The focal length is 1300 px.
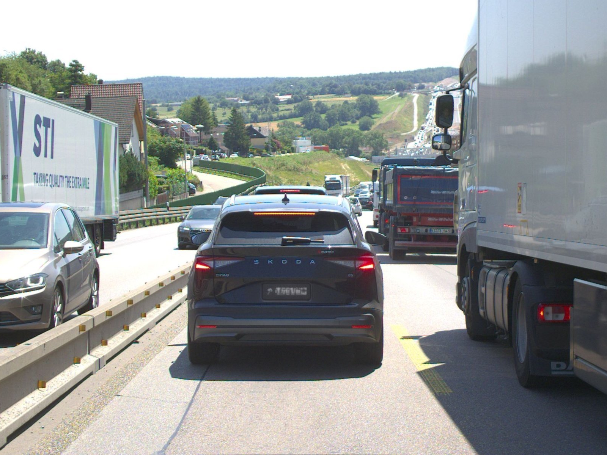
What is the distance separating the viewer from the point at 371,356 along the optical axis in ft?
38.0

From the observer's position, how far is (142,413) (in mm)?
9584

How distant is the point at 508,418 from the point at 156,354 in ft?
15.7

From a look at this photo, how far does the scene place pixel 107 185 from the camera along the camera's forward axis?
36.0 metres

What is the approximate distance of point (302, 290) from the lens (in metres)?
11.1

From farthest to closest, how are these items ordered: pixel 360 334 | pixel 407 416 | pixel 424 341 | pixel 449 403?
pixel 424 341 > pixel 360 334 > pixel 449 403 > pixel 407 416

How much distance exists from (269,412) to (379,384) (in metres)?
1.82

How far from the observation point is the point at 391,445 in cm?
834

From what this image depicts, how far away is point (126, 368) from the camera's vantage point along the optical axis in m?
12.2

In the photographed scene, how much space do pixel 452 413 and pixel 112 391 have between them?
9.38ft

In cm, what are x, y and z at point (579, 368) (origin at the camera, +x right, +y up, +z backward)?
(206, -105, -972)

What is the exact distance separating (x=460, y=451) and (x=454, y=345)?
19.5 feet

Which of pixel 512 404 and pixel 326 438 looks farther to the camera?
pixel 512 404

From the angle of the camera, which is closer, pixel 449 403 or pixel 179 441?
pixel 179 441

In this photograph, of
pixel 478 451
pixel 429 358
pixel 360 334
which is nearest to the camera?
pixel 478 451

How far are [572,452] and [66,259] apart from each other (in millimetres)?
8579

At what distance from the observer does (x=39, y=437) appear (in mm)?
8585

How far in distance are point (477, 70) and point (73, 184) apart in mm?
18199

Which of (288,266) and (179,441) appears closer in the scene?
(179,441)

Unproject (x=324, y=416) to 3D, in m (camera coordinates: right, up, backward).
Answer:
(0.16, -1.37, -9.48)

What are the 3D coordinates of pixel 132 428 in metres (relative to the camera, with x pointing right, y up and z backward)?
(-1.17, -1.37, -8.88)

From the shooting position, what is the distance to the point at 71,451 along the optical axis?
8136 mm

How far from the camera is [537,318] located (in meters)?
10.7
